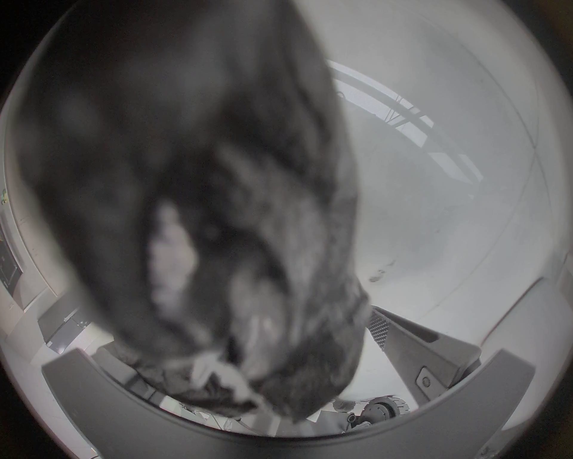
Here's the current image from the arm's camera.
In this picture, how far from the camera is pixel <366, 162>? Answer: Approximately 10.8 cm.
